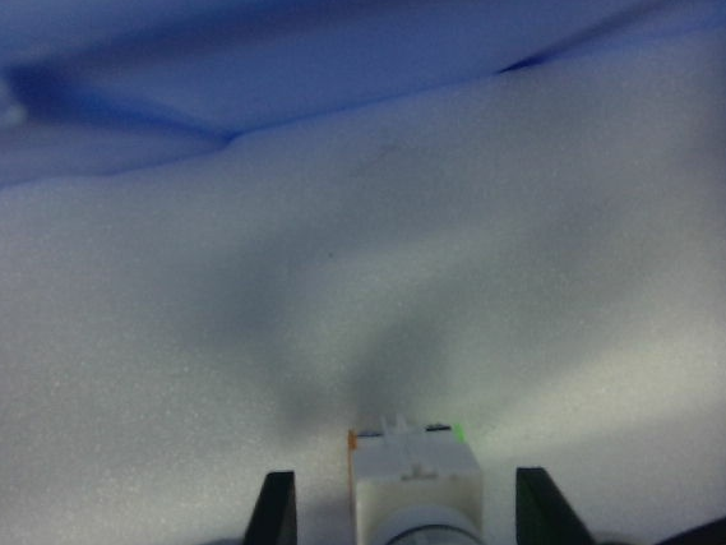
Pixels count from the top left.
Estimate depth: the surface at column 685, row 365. 0.202 metres, roughly.
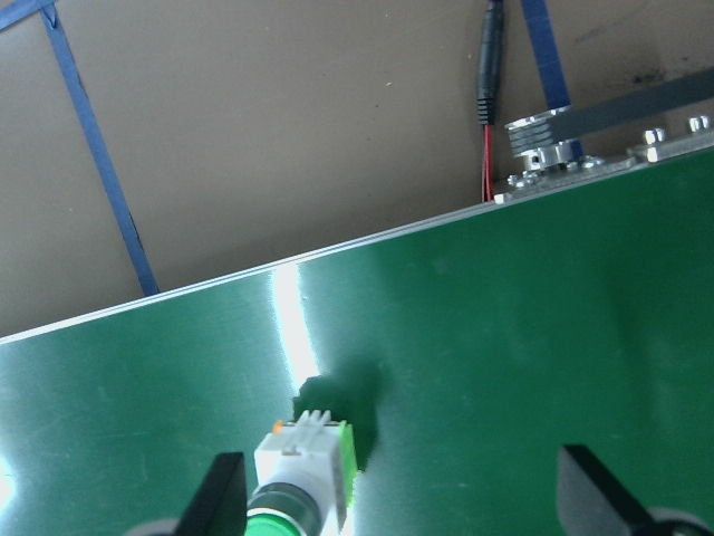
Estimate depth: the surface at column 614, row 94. 0.236 metres, roughly.
